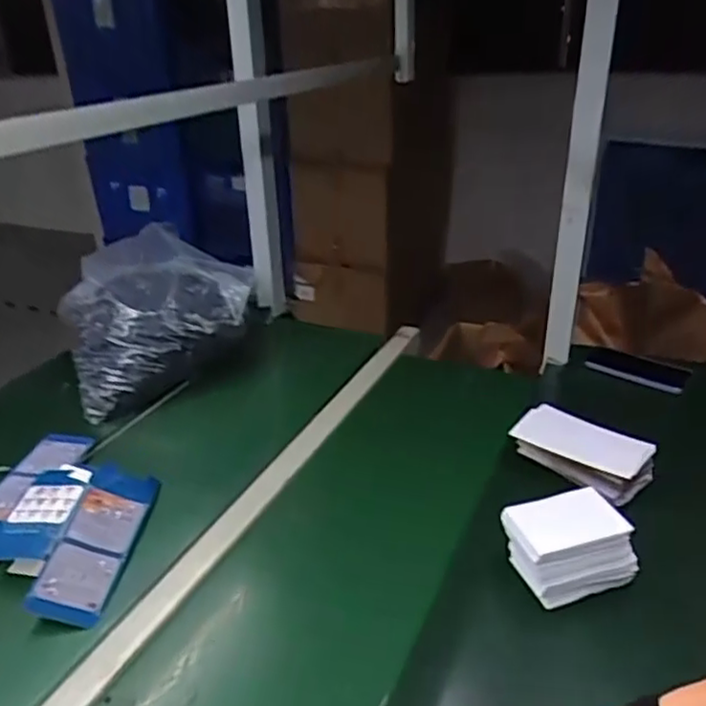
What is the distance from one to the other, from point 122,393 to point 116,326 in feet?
0.339

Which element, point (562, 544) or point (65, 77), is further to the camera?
point (65, 77)

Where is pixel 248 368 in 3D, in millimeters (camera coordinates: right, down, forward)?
(-179, 27, 1113)

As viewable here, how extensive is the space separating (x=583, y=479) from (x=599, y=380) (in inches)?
11.21

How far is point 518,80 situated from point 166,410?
7.390 ft

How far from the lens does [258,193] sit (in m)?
1.178

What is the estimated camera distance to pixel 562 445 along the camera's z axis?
0.816 meters

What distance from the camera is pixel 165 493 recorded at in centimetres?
94.4

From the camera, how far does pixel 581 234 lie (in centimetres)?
114.0

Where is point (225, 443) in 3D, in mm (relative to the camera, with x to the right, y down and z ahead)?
(-218, 154, 1112)

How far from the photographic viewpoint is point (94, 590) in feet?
2.283

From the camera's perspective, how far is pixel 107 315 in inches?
40.07

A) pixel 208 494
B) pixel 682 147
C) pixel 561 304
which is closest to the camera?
pixel 208 494

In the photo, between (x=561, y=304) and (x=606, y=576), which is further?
(x=561, y=304)

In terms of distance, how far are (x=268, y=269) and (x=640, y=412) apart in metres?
0.712

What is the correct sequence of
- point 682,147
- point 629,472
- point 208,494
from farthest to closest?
point 682,147, point 208,494, point 629,472

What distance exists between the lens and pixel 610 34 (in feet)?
3.501

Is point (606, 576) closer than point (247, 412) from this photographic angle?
Yes

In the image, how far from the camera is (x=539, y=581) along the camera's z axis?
2.156 feet

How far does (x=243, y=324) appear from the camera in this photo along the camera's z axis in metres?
1.068

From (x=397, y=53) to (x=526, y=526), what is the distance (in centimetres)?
73.5

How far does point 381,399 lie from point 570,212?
449 mm

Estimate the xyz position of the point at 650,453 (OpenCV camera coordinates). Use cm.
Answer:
(36.4, 12.4, 79.9)
